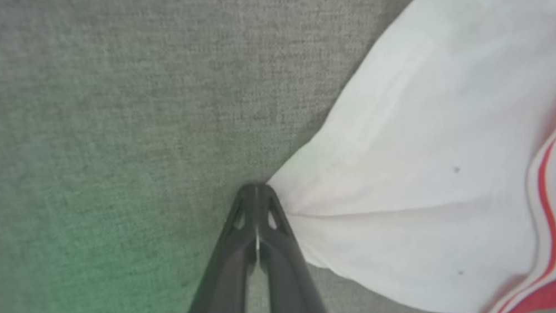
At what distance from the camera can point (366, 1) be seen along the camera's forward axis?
0.091 metres

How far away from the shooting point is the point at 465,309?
14.1cm

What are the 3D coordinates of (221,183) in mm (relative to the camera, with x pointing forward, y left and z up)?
(86, 18, -9)

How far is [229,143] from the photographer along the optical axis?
85mm

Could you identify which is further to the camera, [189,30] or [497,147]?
[497,147]

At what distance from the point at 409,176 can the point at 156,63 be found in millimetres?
96

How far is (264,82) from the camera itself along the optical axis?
0.279ft

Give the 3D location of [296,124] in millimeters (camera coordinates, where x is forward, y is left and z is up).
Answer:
(90, -6, 11)

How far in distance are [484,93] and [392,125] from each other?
0.142ft

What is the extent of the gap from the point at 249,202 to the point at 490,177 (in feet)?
0.353

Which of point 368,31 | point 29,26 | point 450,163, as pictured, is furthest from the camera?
point 450,163

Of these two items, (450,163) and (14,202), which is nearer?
(14,202)

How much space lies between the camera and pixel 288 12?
8.4 centimetres

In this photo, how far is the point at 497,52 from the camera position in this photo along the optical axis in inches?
4.25

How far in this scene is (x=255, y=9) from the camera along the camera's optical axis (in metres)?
0.081

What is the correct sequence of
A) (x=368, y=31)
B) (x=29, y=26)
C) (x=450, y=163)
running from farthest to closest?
1. (x=450, y=163)
2. (x=368, y=31)
3. (x=29, y=26)

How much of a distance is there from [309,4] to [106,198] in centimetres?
8.5

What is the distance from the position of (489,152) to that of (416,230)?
0.045m

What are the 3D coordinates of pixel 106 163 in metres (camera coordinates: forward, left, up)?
(0.076, 0.050, -0.002)

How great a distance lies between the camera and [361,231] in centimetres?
10.7

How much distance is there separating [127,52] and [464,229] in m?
0.147

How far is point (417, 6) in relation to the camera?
0.095 metres

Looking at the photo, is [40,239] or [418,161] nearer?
[40,239]
